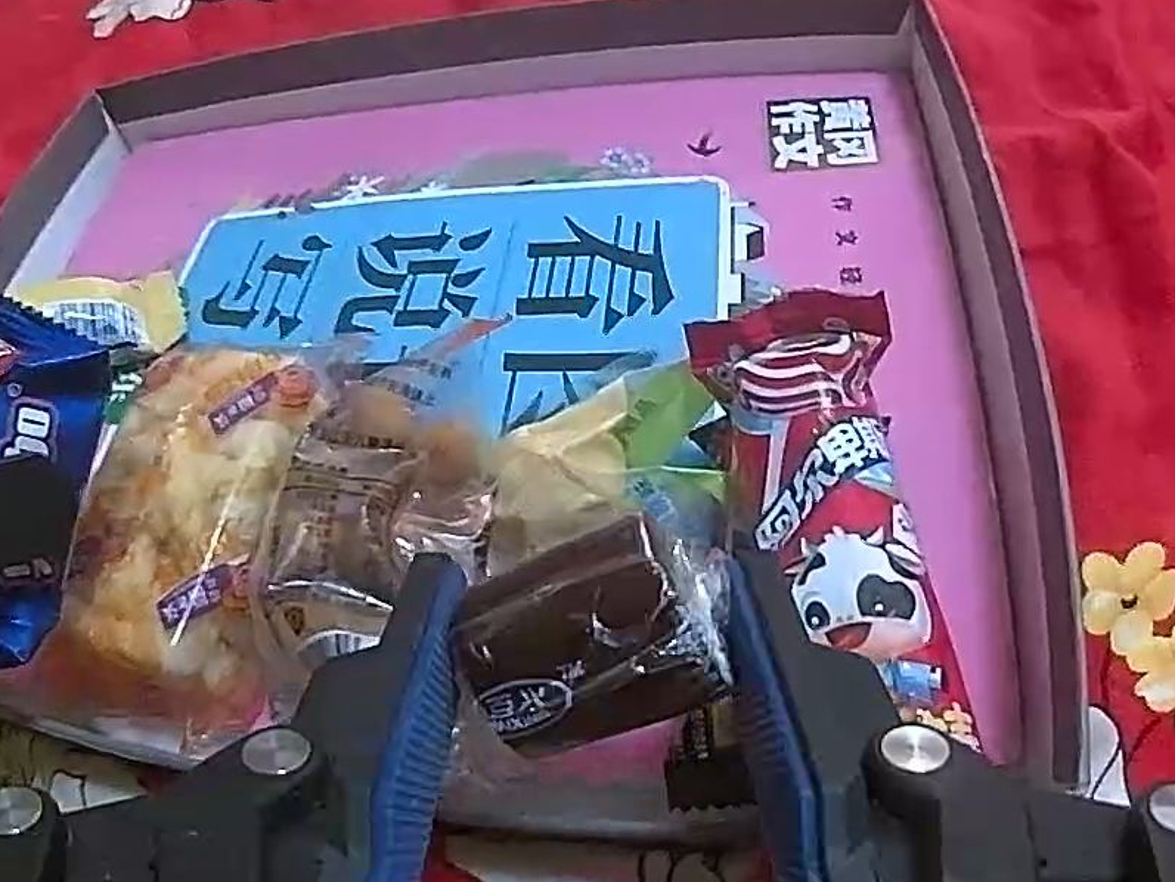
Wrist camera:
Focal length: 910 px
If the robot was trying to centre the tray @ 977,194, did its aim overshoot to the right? no
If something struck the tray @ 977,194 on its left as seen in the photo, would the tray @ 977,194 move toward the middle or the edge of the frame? the edge
